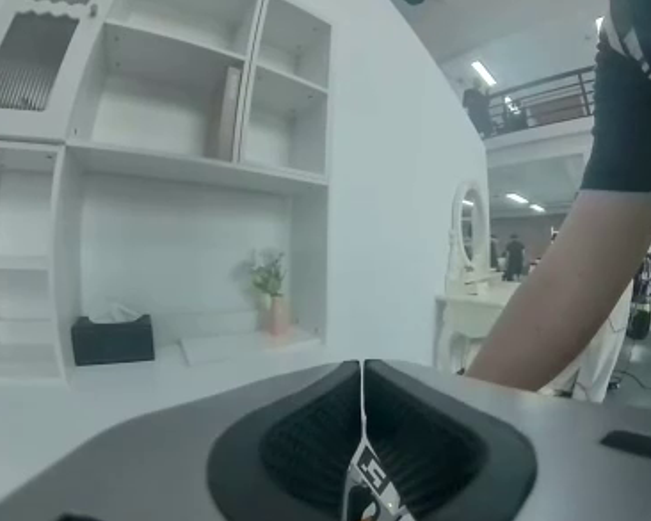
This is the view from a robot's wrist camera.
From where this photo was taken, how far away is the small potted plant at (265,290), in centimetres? 87.0 cm.
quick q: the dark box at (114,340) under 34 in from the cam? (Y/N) Y.
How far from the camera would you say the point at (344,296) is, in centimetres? 123.5 cm.
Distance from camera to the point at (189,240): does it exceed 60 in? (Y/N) N.
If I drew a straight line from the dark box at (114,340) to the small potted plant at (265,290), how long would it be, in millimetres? 454 mm.
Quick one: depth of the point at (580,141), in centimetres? 265.6 cm.
